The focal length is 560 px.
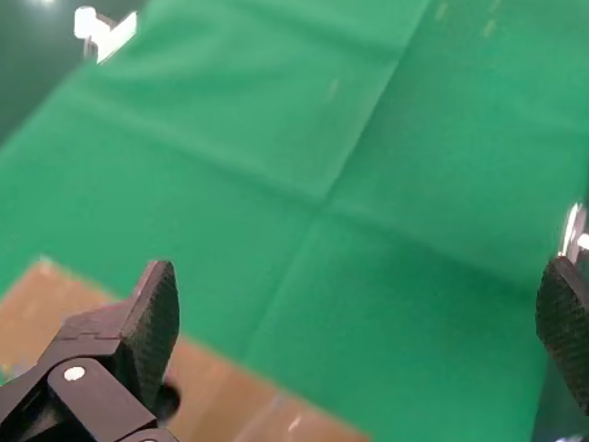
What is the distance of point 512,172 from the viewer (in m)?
0.661

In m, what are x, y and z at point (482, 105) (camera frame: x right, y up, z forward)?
(0.242, 0.148, 0.718)

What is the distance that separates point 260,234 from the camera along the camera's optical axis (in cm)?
57.7

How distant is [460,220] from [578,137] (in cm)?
22.8

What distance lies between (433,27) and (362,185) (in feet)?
1.009

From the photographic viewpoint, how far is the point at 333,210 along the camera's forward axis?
600 millimetres

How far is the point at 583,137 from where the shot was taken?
70.7 centimetres

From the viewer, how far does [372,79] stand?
71.8cm

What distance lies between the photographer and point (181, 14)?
741 millimetres

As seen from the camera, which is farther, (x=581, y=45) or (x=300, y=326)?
(x=581, y=45)

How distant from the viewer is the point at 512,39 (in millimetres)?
799

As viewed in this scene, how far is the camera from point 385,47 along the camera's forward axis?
0.753 meters

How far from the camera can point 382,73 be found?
0.727 meters

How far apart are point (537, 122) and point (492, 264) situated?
0.776 feet

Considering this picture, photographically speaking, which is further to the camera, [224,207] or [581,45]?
[581,45]

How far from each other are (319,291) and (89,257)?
0.733ft

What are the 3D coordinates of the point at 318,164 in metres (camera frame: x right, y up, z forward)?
(0.028, 0.062, 0.632)

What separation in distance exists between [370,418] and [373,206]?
22.7cm

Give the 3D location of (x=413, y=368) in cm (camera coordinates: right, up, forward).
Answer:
(11.2, -13.9, 51.7)

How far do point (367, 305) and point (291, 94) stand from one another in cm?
28.3
